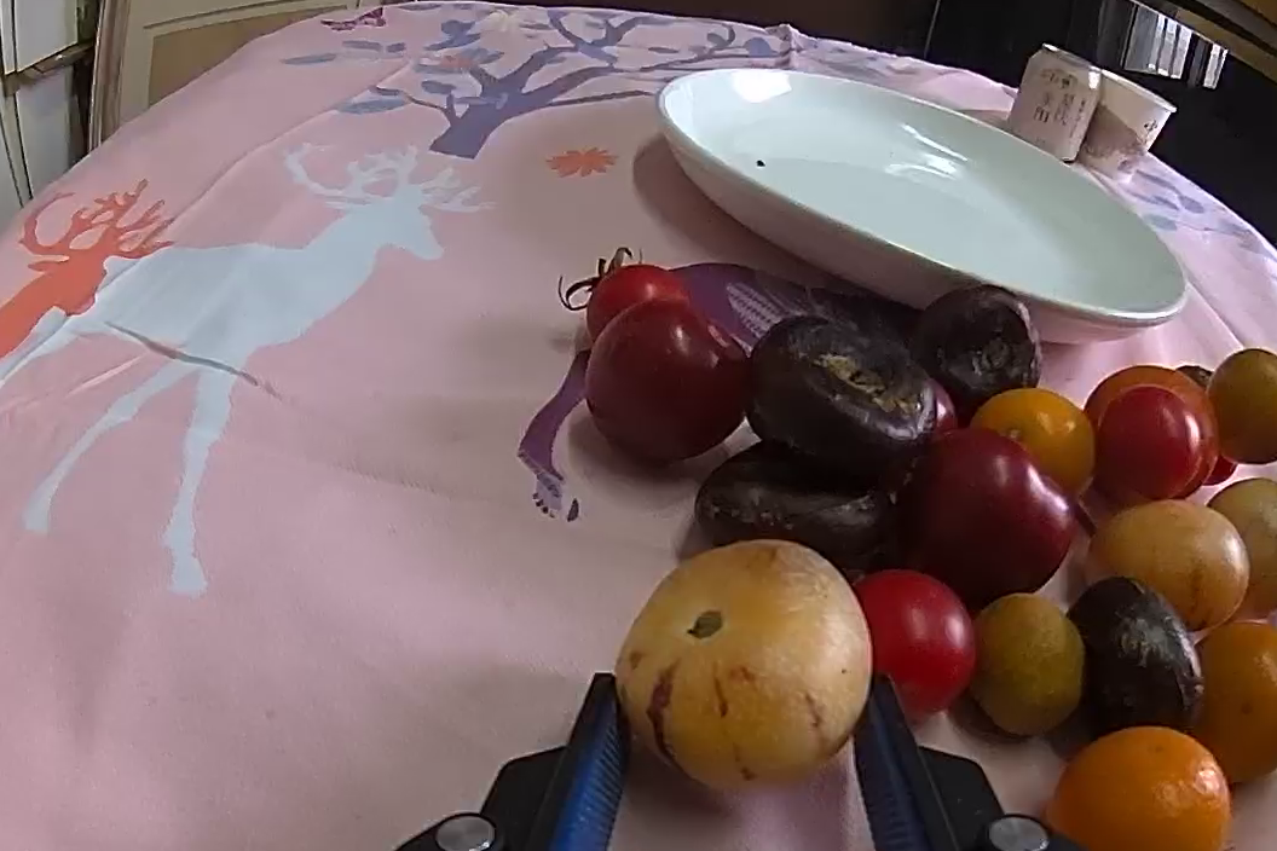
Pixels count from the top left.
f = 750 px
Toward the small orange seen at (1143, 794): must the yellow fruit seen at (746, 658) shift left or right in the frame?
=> Right
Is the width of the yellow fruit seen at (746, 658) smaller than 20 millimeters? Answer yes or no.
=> No
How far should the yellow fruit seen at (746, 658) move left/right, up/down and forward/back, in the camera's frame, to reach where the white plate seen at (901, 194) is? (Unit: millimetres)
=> Right 80 millimeters; up 180 millimeters; forward 239 millimeters
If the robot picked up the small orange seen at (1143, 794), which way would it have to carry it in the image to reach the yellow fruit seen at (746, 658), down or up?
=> Up
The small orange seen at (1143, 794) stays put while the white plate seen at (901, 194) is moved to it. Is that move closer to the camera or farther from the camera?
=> Closer
